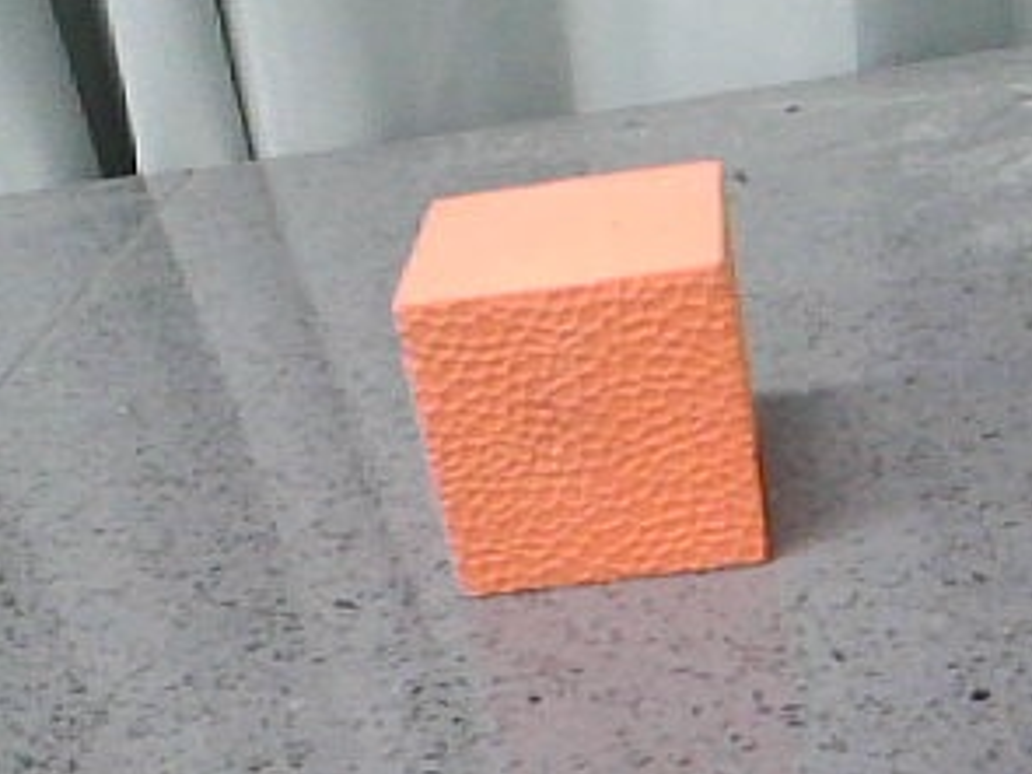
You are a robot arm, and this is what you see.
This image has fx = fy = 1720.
As far as I can tell, the orange cube at pixel (x=582, y=383) is 30.5 cm from the camera.
Measured across, the orange cube at pixel (x=582, y=383) comes to 6.0 cm.
